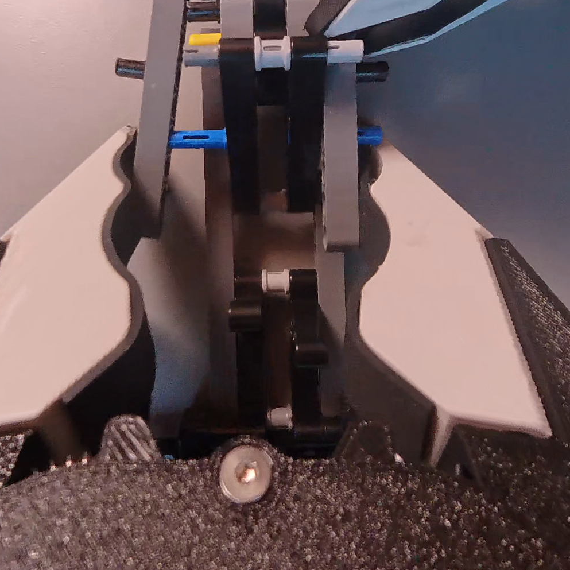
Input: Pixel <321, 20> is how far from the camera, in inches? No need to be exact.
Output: 4 in.
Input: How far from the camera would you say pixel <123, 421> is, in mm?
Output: That's 64 mm.
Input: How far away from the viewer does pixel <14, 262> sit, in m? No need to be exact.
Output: Roughly 0.08 m.
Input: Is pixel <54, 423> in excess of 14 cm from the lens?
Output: Nope.
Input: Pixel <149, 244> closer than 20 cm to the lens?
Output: Yep.
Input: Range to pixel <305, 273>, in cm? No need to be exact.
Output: I'd estimate 13 cm.
